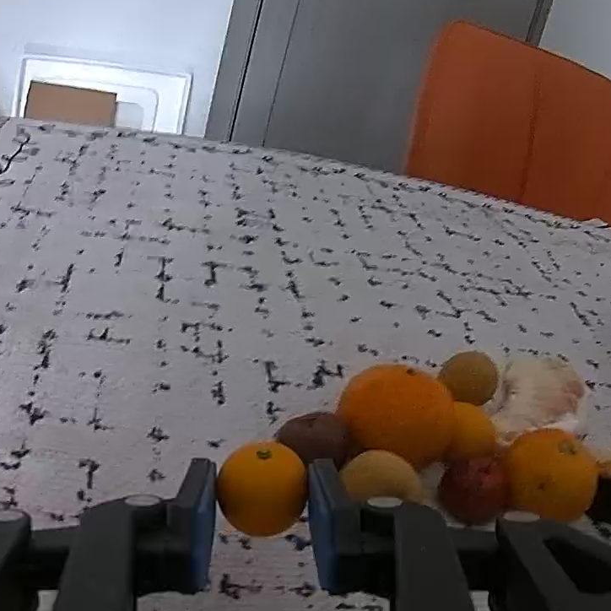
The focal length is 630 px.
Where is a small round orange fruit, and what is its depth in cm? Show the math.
Position in the image: (260, 483)
Edges: (262, 442), (262, 536)
Size in the image = 536 - 442 = 94 px
Physical size: about 2.1 cm
Distance from the camera = focal length * physical size / size in the image = 630 * 2.1 / 94 = 14.1 cm
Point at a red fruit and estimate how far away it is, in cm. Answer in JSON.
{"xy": [475, 491], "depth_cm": 20.4}
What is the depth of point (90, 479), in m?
0.187
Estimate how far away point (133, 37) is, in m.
1.511
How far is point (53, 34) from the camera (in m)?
1.474
